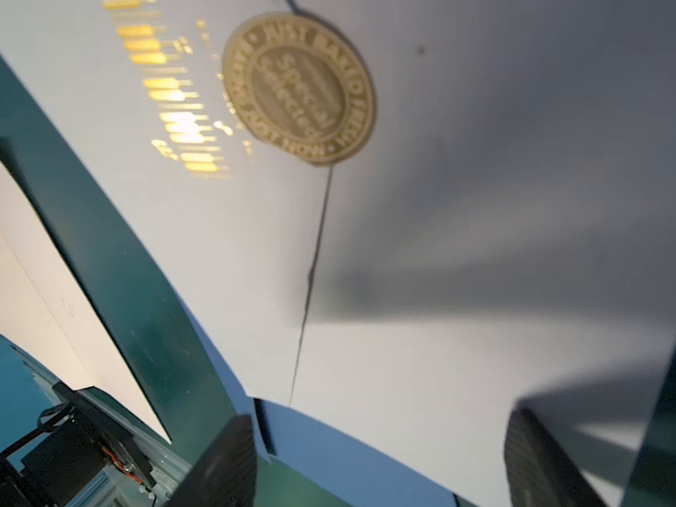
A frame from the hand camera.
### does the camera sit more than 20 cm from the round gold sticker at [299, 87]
no

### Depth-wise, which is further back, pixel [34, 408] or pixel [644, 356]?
pixel [34, 408]

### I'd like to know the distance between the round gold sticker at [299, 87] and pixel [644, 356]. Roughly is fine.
7 cm

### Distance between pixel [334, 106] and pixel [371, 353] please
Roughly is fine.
6 cm

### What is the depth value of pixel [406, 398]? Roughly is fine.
12 cm

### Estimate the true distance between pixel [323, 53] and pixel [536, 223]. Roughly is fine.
4 cm

